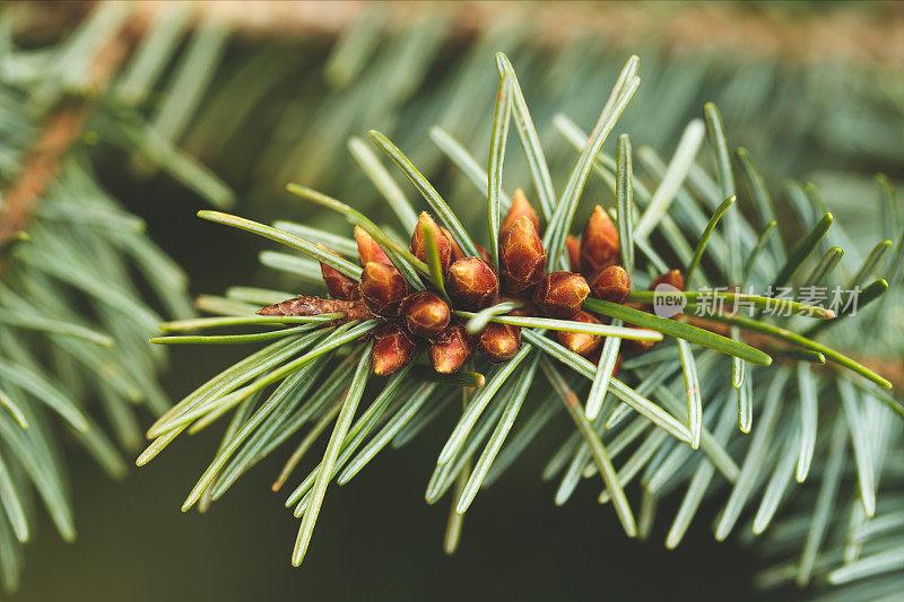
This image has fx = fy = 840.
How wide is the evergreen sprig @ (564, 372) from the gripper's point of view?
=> 2.3 inches
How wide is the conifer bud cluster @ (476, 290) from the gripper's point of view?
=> 0.7 inches
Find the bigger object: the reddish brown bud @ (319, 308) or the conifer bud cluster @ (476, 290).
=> the conifer bud cluster
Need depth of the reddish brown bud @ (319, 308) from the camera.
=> 3.5 inches
